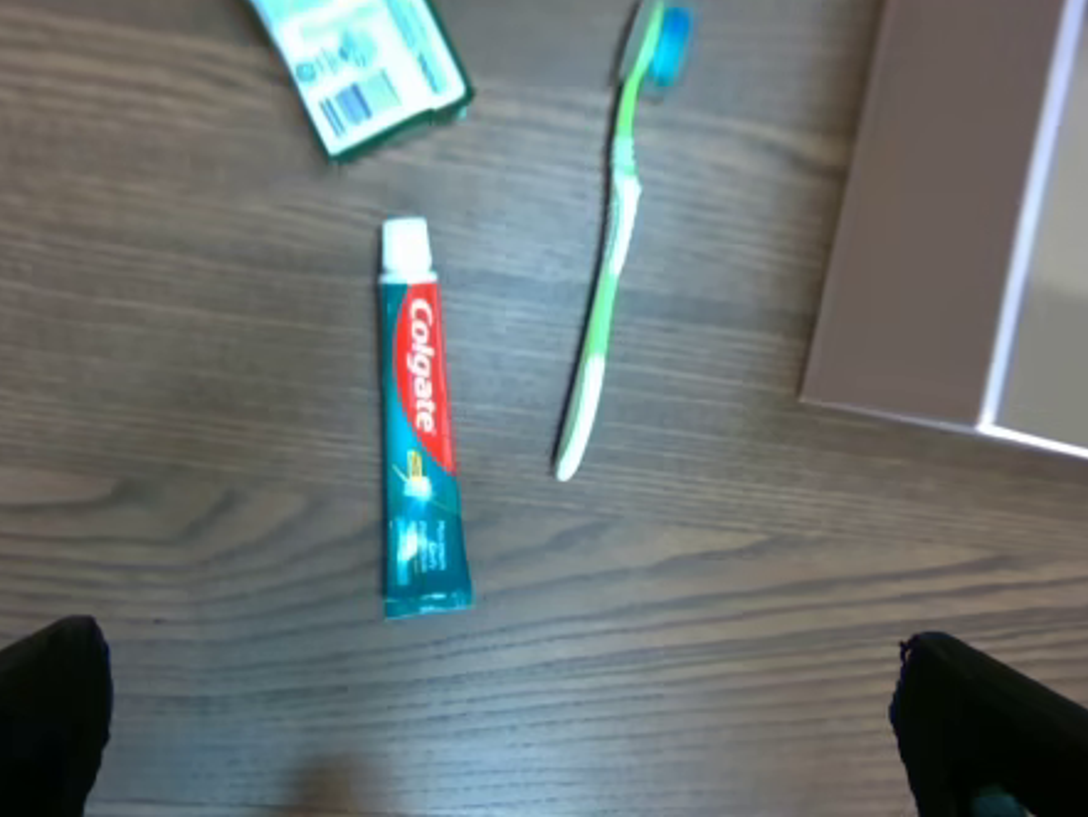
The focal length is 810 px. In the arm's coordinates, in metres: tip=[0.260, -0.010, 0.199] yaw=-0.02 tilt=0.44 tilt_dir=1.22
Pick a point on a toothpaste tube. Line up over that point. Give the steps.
Toothpaste tube: pixel (415, 423)
Spot straight below the gripper: (424, 445)
Offset right in the image ~ -0.003 m
Offset up in the image ~ 0.009 m
Image right, in the arm's axes = (cos(yaw), sin(yaw)) = (cos(-0.02), sin(-0.02)) = (1.000, -0.020)
Image up, in the arm's axes = (-sin(yaw), cos(yaw)) = (0.020, 1.000)
Move = offset right * image right + offset up * image up = -0.003 * (1.000, -0.020) + 0.009 * (0.020, 1.000) = (-0.003, 0.009) m
Goal = tip + move = (0.260, -0.010) + (-0.003, 0.009) = (0.257, -0.001) m
Length of the move = sqrt((-0.003)**2 + 0.009**2) = 0.009 m
Lined up already (within 0.02 m)? 0.009 < 0.02, so yes
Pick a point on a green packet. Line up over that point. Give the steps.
Green packet: pixel (341, 28)
Spot straight below the gripper: (424, 445)
Offset right in the image ~ -0.028 m
Offset up in the image ~ 0.142 m
Image right, in the arm's axes = (cos(yaw), sin(yaw)) = (cos(-0.02), sin(-0.02)) = (1.000, -0.020)
Image up, in the arm's axes = (-sin(yaw), cos(yaw)) = (0.020, 1.000)
Move = offset right * image right + offset up * image up = -0.028 * (1.000, -0.020) + 0.142 * (0.020, 1.000) = (-0.025, 0.143) m
Goal = tip + move = (0.260, -0.010) + (-0.025, 0.143) = (0.235, 0.133) m
Length of the move = sqrt((-0.025)**2 + 0.143**2) = 0.145 m
Lined up already (within 0.02 m)? 0.145 >= 0.02, so no
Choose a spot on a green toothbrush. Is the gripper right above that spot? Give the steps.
Green toothbrush: pixel (610, 240)
Spot straight below the gripper: (424, 445)
Offset right in the image ~ 0.071 m
Offset up in the image ~ 0.076 m
Image right, in the arm's axes = (cos(yaw), sin(yaw)) = (cos(-0.02), sin(-0.02)) = (1.000, -0.020)
Image up, in the arm's axes = (-sin(yaw), cos(yaw)) = (0.020, 1.000)
Move = offset right * image right + offset up * image up = 0.071 * (1.000, -0.020) + 0.076 * (0.020, 1.000) = (0.073, 0.075) m
Goal = tip + move = (0.260, -0.010) + (0.073, 0.075) = (0.333, 0.065) m
Length of the move = sqrt(0.073**2 + 0.075**2) = 0.105 m
Lined up (within 0.02 m)? 0.105 >= 0.02, so no
